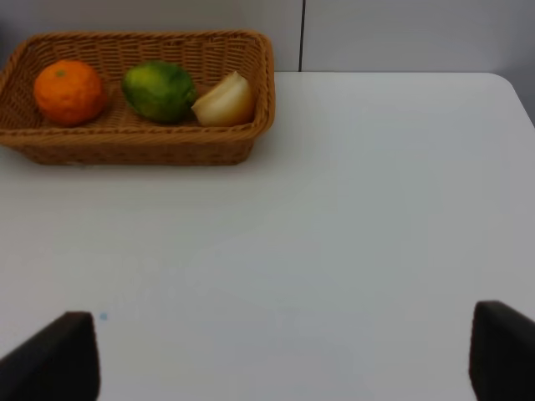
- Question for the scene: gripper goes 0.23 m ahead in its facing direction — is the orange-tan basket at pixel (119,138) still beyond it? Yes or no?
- yes
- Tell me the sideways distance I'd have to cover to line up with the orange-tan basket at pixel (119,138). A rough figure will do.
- 0.14 m to the left
